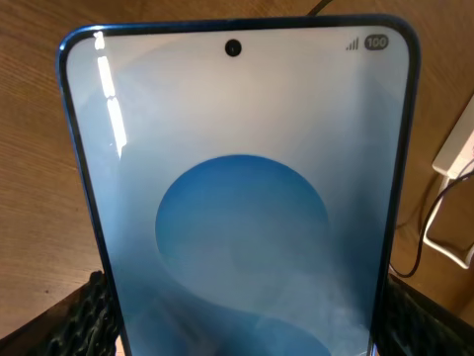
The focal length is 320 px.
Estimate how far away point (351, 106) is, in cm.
6.7
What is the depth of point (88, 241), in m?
0.27
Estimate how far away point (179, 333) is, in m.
0.09
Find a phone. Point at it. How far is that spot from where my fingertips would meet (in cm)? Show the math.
Where the fingertips would meet: at (246, 292), depth ≈ 9.5 cm
Phone: at (239, 117), depth ≈ 6.9 cm
Forward = object depth - fingertip depth = 6.9 - 9.5 = -2.6 cm
Right of the fingertips ≈ -0.1 cm
Down from the fingertips ≈ -4.7 cm
Total distance = √(forward² + right² + down²) = √((-2.6)² + (-0.1)² + (-4.7)²) = 5.4 cm
